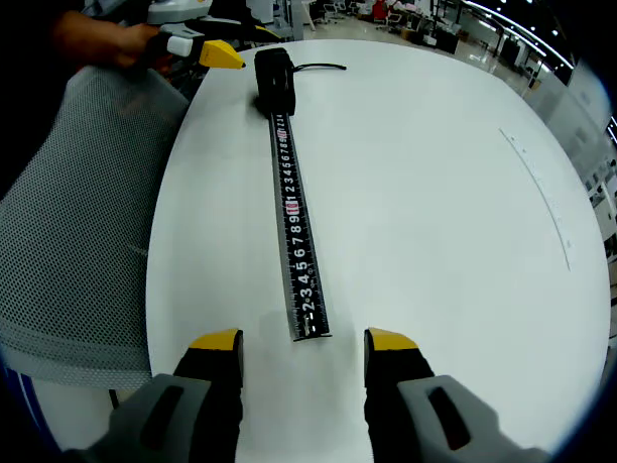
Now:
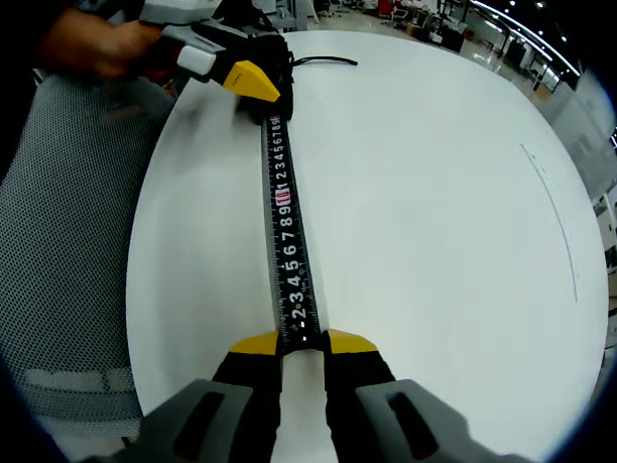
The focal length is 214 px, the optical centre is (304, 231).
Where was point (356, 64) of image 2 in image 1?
[351, 69]
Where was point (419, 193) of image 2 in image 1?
[404, 170]
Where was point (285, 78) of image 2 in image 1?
[290, 83]
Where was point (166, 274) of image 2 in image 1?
[189, 239]
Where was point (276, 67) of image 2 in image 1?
[282, 75]
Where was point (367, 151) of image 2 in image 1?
[359, 139]
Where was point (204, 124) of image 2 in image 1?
[220, 121]
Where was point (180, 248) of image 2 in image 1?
[203, 217]
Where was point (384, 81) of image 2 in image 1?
[375, 83]
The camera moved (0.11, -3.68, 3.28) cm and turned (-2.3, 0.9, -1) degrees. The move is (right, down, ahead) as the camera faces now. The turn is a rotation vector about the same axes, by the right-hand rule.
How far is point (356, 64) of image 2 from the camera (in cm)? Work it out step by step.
In image 1: (351, 69)
Lens distortion: too large to triangulate
Depth: about 26.0 cm
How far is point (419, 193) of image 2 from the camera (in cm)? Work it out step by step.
In image 1: (404, 170)
Lens distortion: too large to triangulate
Depth: about 16.7 cm
